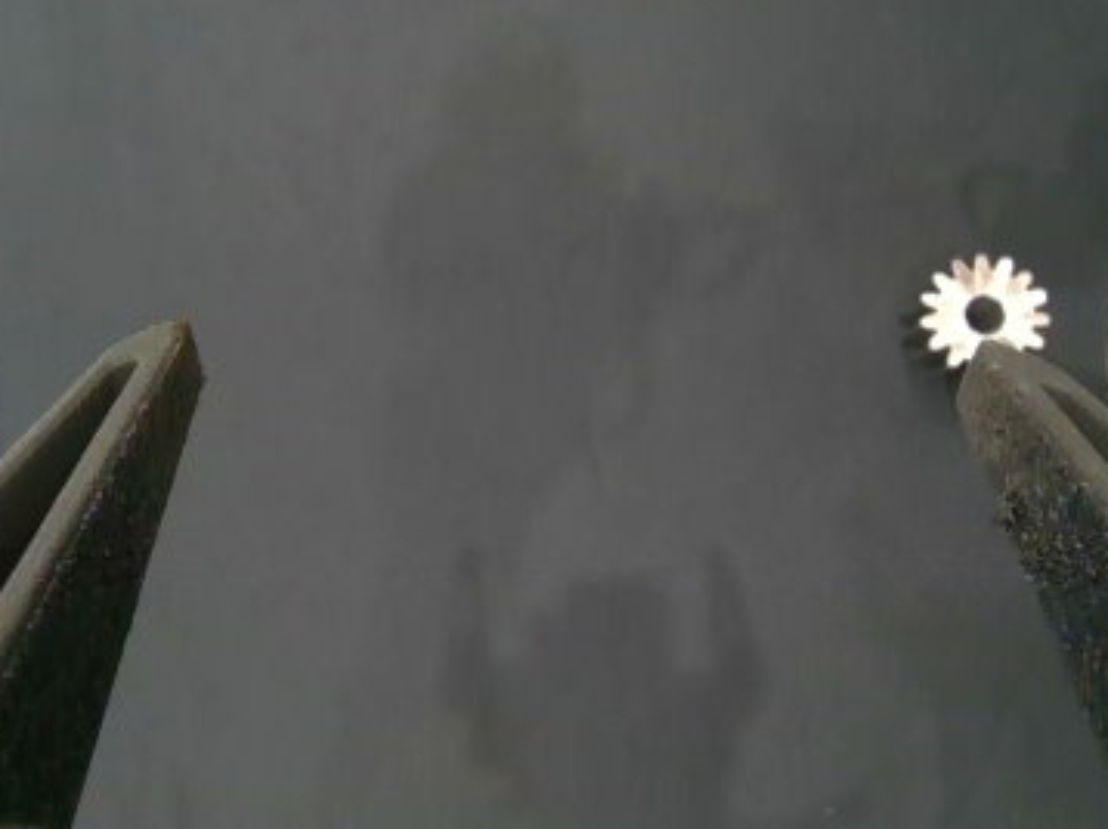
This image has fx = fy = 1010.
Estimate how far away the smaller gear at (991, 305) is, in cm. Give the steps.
Actual size ≈ 4.9 cm
Opposite edges: (919, 322), (1043, 293)
Size in the image = sqrt((1043 - 919)^2 + (322 - 293)^2) = 127 px
Distance = focal length * actual size / size in the image = 1010 * 4.9 / 127 = 39.0 cm
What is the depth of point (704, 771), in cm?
42.3
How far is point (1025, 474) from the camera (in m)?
0.11
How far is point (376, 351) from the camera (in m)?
0.46
